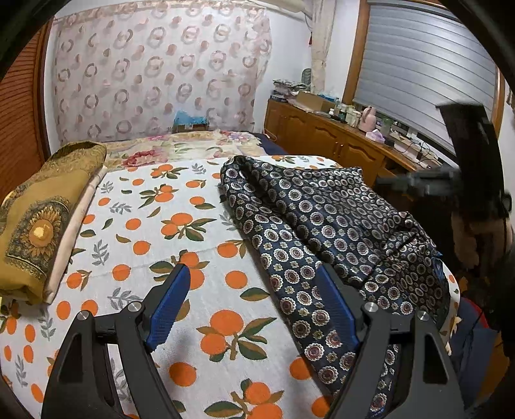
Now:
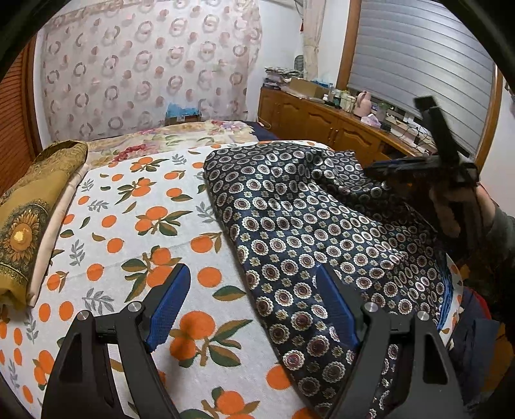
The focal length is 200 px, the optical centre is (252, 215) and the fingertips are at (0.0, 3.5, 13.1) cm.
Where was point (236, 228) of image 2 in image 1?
[258, 238]
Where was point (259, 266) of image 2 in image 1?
[282, 271]
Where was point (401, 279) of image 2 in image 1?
[402, 285]
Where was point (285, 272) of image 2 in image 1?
[303, 276]
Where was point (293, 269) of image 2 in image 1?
[310, 274]
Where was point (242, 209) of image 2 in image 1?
[263, 222]
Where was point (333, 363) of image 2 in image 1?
[348, 354]
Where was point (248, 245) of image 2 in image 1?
[271, 253]
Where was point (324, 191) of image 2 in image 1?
[335, 205]
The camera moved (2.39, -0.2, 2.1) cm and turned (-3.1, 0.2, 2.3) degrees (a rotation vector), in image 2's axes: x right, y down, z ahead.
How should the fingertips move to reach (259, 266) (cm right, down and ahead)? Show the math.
In image 1: (282, 271)
Lens distortion: small
Corrected for the turn = (282, 271) rotated by (3.1, -0.2, -2.3) degrees = (283, 258)
Shift in x = 283 − 259 = 24 px
Pixels from centre = 283 − 252 = 31 px
Depth = (focal length × move right − pixels from centre × move ahead) / shift = (200 × 2.39 − 31 × 2.1) / 24 = (478 − 65.1) / 24 = 412.9 / 24 = 17.2 cm
Right of the camera = (x − centre x) × depth / focal length = (259 − 252) × 17.2 / 200 = 0.6 cm
Down from the camera = (y − centre y) × depth / focal length = (266 − 215) × 17.2 / 200 = 4.4 cm
Offset = (right, down, depth) − fingertips = (0.6, 4.4, 17.2) − (0.0, 3.5, 13.1) = (0.6, 0.9, 4.1) cm
Would the fingertips close on that exact spot? no
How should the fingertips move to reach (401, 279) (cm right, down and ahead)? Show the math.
In image 1: (402, 285)
Lens distortion: too large to triangulate
Estimated depth ≈ 16.1 cm
Right of the camera ≈ 15.9 cm
Down from the camera ≈ 6.8 cm
Offset = (right, down, depth) − fingertips = (15.9, 6.8, 16.1) − (0.0, 3.5, 13.1) = (15.9, 3.3, 3.0) cm
Would the fingertips close on that exact spot? no
